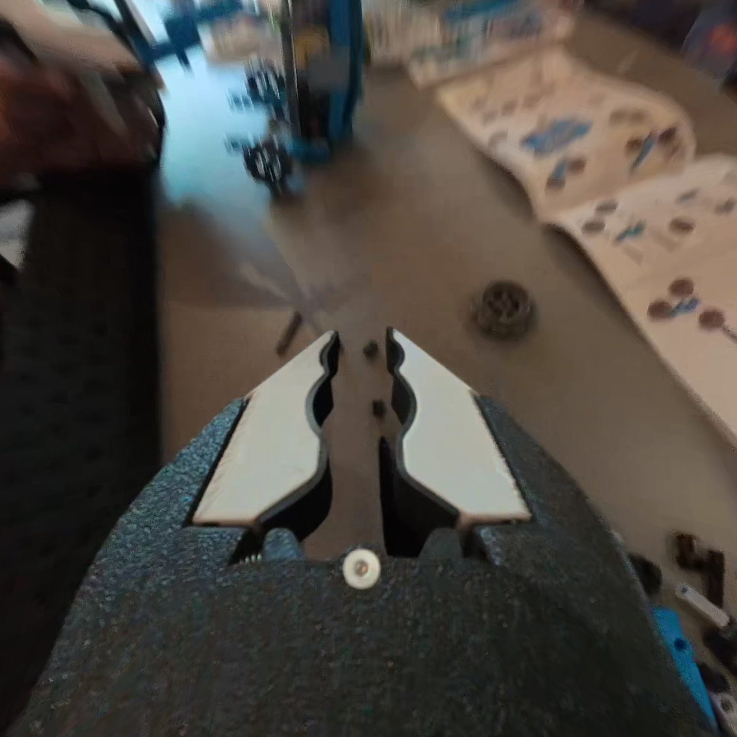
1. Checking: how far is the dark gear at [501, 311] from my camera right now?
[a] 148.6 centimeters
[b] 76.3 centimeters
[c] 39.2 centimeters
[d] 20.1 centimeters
d
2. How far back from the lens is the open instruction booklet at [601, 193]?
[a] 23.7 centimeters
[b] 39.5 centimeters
a
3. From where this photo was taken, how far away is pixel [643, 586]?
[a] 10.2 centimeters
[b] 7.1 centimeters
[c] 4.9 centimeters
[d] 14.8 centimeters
d
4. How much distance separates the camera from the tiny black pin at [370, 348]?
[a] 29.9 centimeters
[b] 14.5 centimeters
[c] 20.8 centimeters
c
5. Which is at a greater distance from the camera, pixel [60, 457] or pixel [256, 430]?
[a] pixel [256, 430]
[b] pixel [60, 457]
b
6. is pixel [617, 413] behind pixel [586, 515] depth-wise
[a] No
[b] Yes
b
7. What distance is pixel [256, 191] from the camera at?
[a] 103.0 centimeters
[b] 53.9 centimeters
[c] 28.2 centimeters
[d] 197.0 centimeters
c
